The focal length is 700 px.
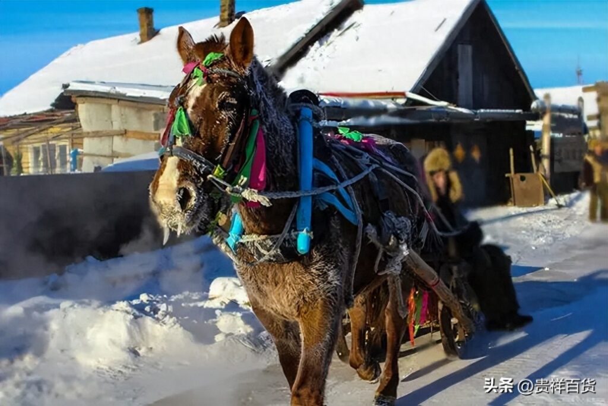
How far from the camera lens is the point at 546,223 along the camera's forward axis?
14469 millimetres

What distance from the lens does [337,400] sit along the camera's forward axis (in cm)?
490

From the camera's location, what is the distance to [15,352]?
5316 mm

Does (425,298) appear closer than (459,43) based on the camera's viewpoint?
Yes

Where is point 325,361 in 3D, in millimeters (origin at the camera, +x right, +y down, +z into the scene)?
(103, 775, 3441)

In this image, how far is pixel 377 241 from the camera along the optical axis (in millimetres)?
4121

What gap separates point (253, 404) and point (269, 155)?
84.4 inches

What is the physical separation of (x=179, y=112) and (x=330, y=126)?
2.65 m

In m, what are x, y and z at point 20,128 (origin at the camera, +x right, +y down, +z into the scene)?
(-6.39, -1.67, 15.80)

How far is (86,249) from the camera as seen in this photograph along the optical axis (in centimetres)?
870

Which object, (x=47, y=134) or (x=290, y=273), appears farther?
(x=47, y=134)

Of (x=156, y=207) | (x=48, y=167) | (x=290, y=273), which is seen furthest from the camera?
(x=48, y=167)

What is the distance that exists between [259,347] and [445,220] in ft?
6.34

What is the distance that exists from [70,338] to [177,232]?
313 centimetres

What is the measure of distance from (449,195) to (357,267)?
8.23 feet

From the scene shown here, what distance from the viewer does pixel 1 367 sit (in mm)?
5109

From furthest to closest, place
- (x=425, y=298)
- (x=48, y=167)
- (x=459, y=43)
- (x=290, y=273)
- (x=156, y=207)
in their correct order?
1. (x=459, y=43)
2. (x=48, y=167)
3. (x=425, y=298)
4. (x=290, y=273)
5. (x=156, y=207)

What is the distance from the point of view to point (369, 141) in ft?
16.9

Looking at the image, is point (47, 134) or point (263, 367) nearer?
point (263, 367)

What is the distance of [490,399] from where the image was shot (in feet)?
16.0

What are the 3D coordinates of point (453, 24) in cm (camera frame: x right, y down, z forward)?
(367, -437, 1717)

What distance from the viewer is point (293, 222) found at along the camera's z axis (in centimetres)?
345

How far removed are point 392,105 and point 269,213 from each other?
1007cm
